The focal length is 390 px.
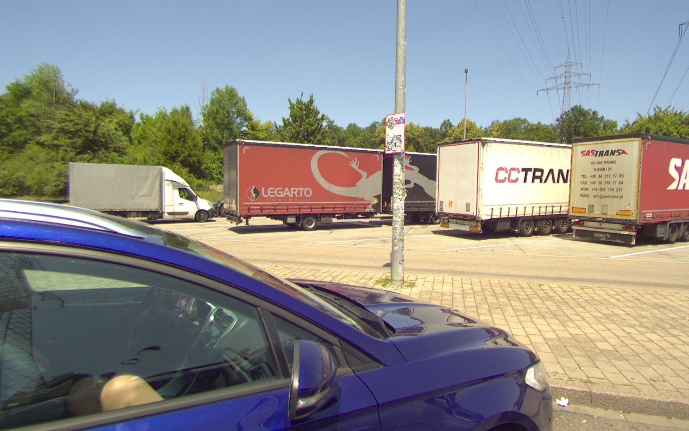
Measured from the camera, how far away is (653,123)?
3593 centimetres

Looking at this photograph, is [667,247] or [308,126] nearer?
[667,247]

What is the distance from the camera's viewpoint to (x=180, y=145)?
118ft

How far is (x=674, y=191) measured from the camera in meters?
15.7

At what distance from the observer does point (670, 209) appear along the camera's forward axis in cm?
1568

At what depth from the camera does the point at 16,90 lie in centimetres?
4280

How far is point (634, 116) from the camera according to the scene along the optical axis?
38.1m

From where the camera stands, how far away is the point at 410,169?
72.4 ft

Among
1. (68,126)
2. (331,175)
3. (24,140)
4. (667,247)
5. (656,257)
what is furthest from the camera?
(24,140)

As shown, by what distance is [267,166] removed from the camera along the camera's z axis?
17933 mm

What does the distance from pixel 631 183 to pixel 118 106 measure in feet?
175

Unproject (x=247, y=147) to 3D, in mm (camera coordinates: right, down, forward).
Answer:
(-4290, -2885, 17426)

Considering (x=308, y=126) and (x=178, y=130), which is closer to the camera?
(x=178, y=130)

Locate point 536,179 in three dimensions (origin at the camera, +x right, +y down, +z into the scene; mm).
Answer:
(8600, -1547, 17601)

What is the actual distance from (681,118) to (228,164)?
41715 mm

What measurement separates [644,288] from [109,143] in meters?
42.1

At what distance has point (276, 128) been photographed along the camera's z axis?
150 ft

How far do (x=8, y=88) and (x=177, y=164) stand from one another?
2564 centimetres

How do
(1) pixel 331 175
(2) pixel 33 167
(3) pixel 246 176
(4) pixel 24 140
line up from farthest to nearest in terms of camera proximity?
1. (4) pixel 24 140
2. (2) pixel 33 167
3. (1) pixel 331 175
4. (3) pixel 246 176

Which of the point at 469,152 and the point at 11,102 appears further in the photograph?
the point at 11,102

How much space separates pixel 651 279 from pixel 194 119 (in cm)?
4580

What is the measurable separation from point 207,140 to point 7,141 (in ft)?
60.9

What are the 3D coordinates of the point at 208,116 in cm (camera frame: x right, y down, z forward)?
(-1410, -987, 4080)
